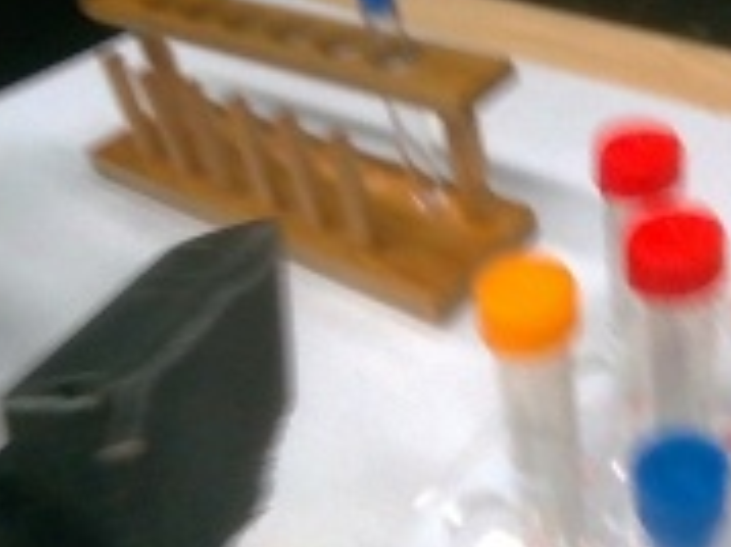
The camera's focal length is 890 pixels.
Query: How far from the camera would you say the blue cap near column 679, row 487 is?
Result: 13.8cm
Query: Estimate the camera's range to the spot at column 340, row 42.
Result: 37.5cm
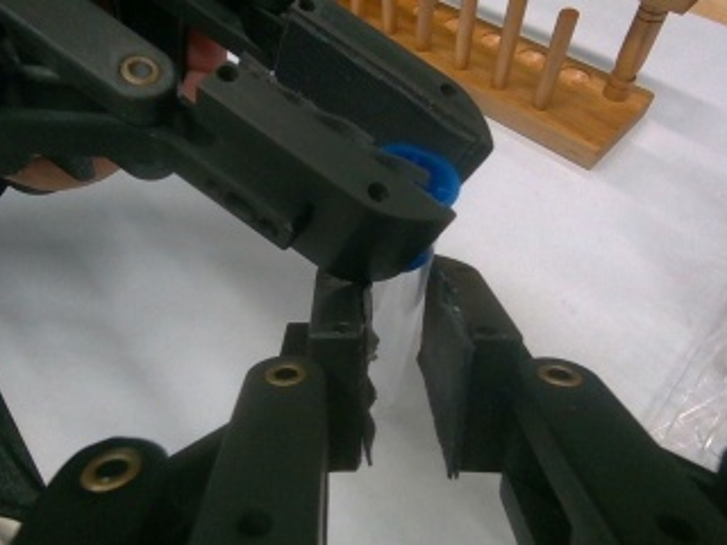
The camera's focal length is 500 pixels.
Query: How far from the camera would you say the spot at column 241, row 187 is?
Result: 8.6cm
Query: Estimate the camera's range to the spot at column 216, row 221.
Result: 27.0cm
